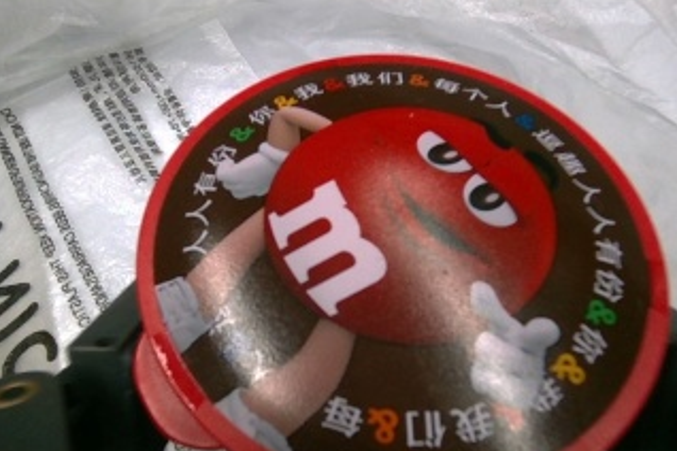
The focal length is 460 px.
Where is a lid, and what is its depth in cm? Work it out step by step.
Pixel: (399, 273)
Edge pixels: (139, 278), (665, 278)
Size in the image = 665 − 139 = 526 px
Actual size ≈ 5.8 cm
Distance from the camera = focal length × actual size ÷ size in the image = 460 × 5.8 ÷ 526 = 5.1 cm
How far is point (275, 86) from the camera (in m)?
0.063
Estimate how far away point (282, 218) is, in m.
0.053
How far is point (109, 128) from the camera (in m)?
0.160
